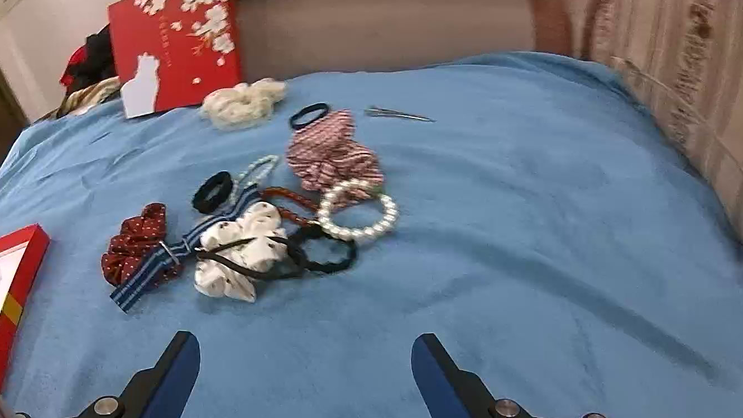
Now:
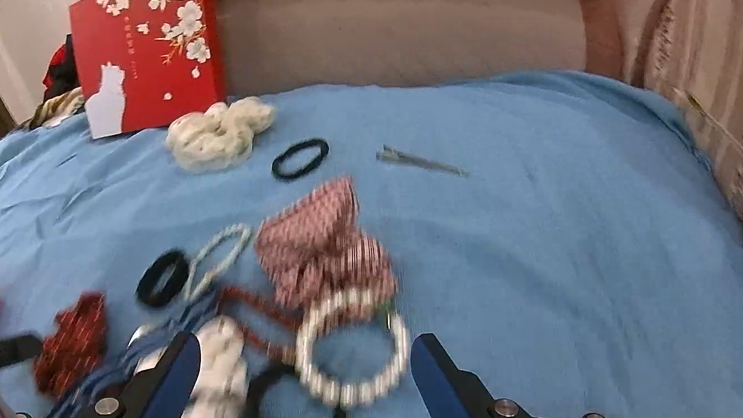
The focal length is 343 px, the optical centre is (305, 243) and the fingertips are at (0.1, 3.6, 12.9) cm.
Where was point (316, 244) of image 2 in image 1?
[328, 146]
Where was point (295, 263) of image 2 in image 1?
[314, 160]
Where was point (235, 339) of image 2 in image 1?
[275, 212]
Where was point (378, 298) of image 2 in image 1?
[371, 182]
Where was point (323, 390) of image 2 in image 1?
[339, 233]
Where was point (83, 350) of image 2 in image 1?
[150, 240]
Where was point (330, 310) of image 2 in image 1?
[340, 189]
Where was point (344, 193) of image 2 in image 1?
[344, 117]
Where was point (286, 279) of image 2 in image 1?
[309, 171]
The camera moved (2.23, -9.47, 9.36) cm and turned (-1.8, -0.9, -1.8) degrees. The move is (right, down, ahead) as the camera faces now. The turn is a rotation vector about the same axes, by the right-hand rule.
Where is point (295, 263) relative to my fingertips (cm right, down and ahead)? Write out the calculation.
In image 1: (314, 160)
Lens distortion: small
Without the rotation = (314, 160) rotated by (1.8, 0.9, 1.8) degrees = (322, 149)
Disparity in y = 149 - 263 = -114 px
Pixels from centre = 149 - 243 = -94 px
Depth = (focal length · move down - pixels from centre · move ahead) / disparity = (343 · (-9.47) - (-94) · 9.36) / (-114) = (-3248.21 - (-879.84)) / (-114) = -2368.37 / (-114) = 20.8 cm
Right of the camera = (x - centre x) · depth / focal length = (295 - 305) · 20.8 / 343 = -0.6 cm
Down from the camera = (y - centre y) · depth / focal length = (263 - 243) · 20.8 / 343 = 1.2 cm
From the fingertips = (right, down, depth) - fingertips = (-0.6, 1.2, 20.8) - (0.1, 3.6, 12.9) = (-0.7, -2.4, 7.9) cm
Would the fingertips close on that exact spot? no
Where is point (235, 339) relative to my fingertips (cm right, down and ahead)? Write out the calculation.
In image 1: (275, 212)
Lens distortion: small
Without the rotation = (275, 212) rotated by (1.8, 0.9, 1.8) degrees = (281, 200)
Disparity in y = 200 - 339 = -139 px
Pixels from centre = 200 - 243 = -43 px
Depth = (focal length · move down - pixels from centre · move ahead) / disparity = (343 · (-9.47) - (-43) · 9.36) / (-139) = (-3248.21 - (-402.48)) / (-139) = -2845.73 / (-139) = 20.5 cm
Right of the camera ≈ -4.4 cm
Down from the camera ≈ 6.0 cm
From the fingertips = (right, down, depth) - fingertips = (-4.4, 6.0, 20.5) - (0.1, 3.6, 12.9) = (-4.5, 2.4, 7.6) cm
Would the fingertips close on that exact spot? no
